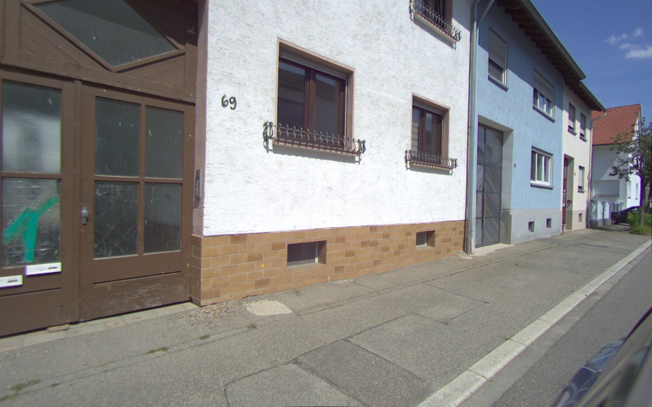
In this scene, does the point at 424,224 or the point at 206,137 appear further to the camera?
the point at 424,224

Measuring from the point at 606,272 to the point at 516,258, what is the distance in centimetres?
168

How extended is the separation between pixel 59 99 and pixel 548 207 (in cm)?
1550

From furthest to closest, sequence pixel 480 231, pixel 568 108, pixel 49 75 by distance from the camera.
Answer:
1. pixel 568 108
2. pixel 480 231
3. pixel 49 75

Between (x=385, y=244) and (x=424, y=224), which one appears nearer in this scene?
(x=385, y=244)

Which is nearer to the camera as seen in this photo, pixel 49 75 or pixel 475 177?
pixel 49 75

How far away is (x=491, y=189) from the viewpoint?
1045 cm

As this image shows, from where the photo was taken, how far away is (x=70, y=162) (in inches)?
132

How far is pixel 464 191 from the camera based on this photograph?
27.7 ft

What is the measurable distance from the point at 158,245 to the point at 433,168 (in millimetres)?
5676

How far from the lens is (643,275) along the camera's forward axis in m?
6.86

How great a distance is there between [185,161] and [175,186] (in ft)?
1.04

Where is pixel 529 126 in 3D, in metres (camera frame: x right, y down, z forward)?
(7.15, -2.44, 11.59)

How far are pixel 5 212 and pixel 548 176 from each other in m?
16.7

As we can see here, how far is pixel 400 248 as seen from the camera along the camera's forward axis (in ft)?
21.8

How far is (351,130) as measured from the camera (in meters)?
5.71

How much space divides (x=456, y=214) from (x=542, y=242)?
5250mm

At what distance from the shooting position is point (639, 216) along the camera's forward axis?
18911 mm

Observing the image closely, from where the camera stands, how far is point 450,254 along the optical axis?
801cm

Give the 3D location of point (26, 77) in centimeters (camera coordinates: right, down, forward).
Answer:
(-276, -110, 315)

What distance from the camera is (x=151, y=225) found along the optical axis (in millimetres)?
3917

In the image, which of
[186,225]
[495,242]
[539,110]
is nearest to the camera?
[186,225]

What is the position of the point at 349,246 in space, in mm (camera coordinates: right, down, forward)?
(467, 754, 5666)
